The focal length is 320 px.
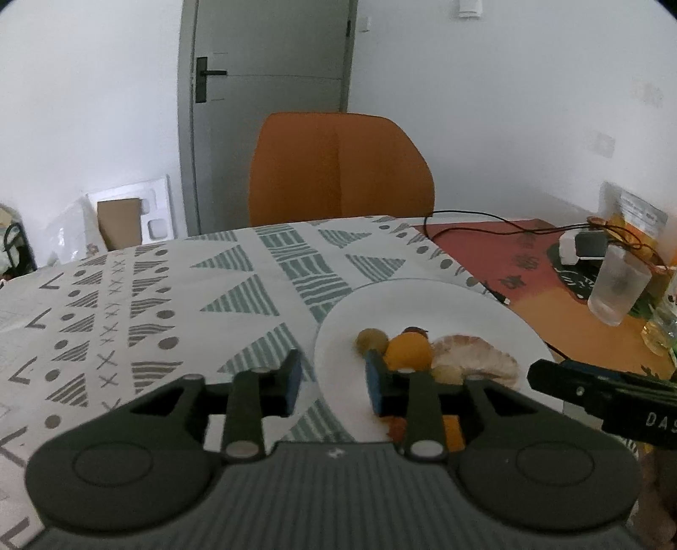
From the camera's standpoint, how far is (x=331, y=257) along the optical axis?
39.6 cm

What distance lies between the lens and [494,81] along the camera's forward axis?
28.45 inches

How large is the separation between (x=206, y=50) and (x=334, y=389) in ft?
5.151

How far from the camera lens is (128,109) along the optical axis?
106.9 cm

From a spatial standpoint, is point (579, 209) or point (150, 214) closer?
point (579, 209)

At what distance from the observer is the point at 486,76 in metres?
0.743

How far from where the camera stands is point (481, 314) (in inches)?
11.15

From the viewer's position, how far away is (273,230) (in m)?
0.450

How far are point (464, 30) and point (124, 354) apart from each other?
1.213 metres

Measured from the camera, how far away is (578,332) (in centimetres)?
32.0

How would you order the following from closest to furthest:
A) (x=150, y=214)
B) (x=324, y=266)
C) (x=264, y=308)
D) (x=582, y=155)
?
1. (x=264, y=308)
2. (x=324, y=266)
3. (x=582, y=155)
4. (x=150, y=214)

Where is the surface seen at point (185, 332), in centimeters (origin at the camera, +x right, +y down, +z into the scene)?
(-13.7, 4.5, 26.1)

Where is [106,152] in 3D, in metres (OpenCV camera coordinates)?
(-1.109, -0.634, 1.121)

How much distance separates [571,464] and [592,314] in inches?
17.98

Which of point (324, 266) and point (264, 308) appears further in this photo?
point (324, 266)

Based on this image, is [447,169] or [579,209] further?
[447,169]

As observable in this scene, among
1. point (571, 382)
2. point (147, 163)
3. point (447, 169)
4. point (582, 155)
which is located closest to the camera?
point (571, 382)

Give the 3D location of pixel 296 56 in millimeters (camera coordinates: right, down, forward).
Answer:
(-198, -1133, 1269)

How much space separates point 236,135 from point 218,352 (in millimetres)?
1436

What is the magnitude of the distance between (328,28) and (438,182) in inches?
40.93

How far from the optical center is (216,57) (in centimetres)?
111.8

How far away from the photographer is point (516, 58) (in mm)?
619

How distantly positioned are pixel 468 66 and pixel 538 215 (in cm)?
54.4
